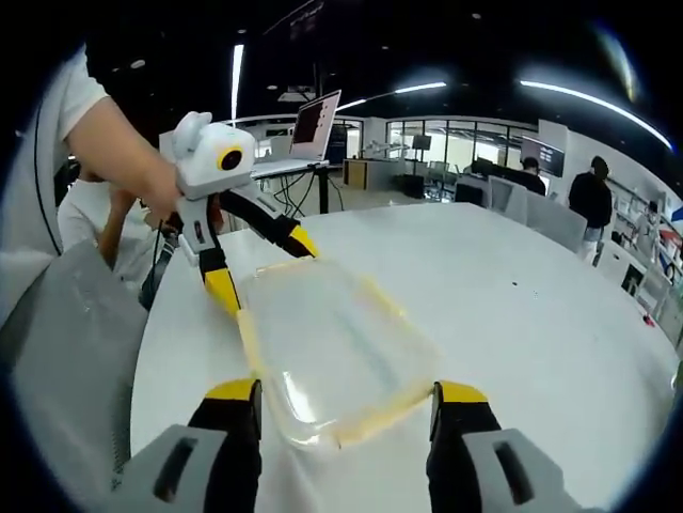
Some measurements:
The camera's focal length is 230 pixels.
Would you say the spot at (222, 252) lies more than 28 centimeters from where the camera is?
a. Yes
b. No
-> b
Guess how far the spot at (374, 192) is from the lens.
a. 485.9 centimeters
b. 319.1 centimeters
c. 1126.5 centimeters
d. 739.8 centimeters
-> a
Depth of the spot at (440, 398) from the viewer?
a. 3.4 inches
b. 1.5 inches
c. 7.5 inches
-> a
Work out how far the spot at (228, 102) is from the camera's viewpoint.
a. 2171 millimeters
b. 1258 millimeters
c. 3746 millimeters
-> c
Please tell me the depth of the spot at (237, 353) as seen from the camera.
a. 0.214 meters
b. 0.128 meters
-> a
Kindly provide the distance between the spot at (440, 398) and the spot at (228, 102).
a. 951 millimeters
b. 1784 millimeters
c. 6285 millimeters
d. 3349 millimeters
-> c
